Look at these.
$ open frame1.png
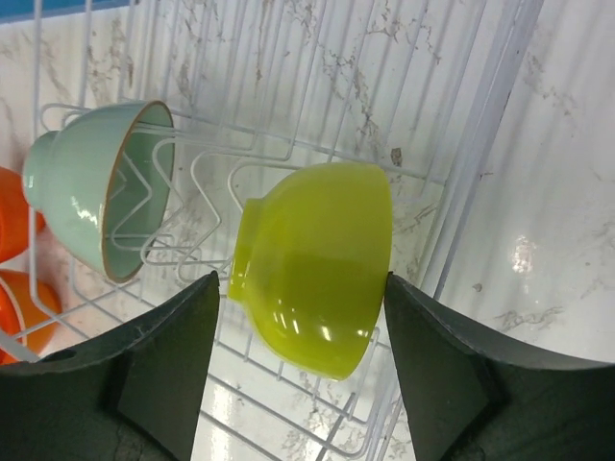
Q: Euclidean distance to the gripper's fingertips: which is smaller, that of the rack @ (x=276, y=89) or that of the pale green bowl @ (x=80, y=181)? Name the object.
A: pale green bowl
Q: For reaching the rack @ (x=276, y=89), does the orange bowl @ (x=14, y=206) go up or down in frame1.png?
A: up
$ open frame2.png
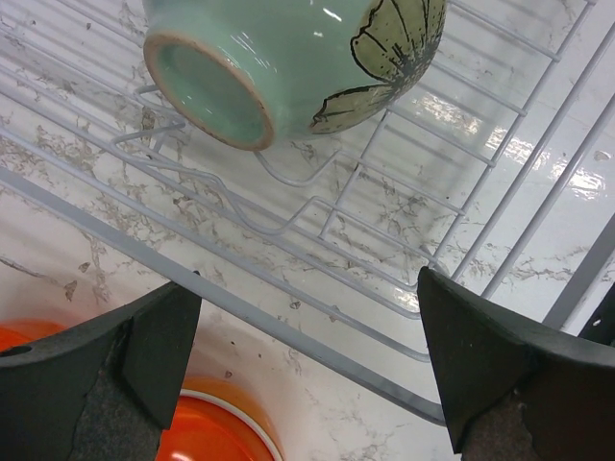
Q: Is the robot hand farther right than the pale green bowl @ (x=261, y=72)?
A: Yes.
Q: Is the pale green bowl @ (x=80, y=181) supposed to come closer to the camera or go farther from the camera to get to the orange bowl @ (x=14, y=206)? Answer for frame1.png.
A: farther
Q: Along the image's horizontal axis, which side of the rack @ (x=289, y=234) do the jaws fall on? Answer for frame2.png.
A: right
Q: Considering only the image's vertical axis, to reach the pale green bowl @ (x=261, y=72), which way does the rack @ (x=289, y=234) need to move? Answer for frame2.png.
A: up
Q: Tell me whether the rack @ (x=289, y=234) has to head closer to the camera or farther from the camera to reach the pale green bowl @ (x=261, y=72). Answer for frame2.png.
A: closer
